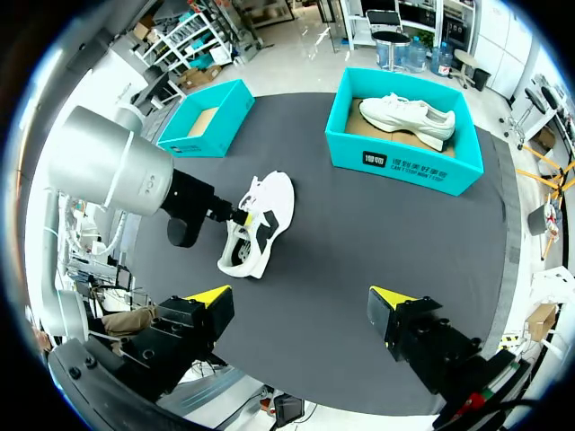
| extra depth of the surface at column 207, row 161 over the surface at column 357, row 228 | 21 cm |
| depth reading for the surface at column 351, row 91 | 50 cm |
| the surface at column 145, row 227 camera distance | 69 cm |
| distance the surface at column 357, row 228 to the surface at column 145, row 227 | 93 cm |
